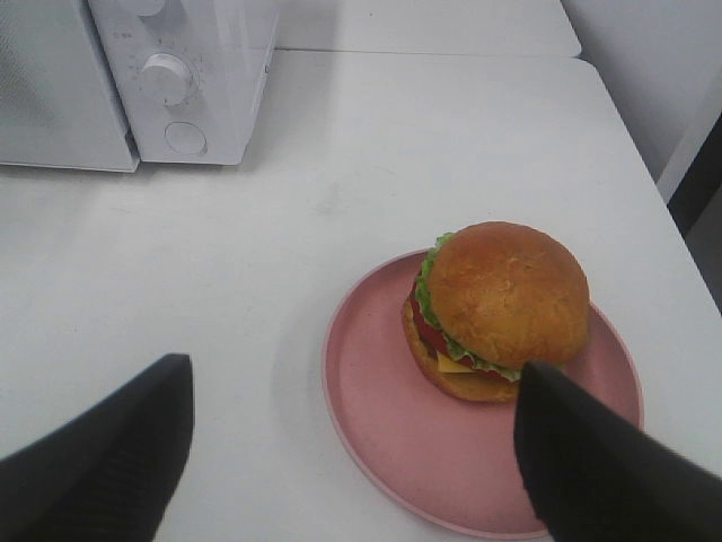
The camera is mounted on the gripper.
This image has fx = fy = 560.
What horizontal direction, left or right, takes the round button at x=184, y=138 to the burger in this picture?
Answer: right
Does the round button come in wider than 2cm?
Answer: yes
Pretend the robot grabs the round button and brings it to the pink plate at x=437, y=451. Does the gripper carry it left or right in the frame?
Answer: right
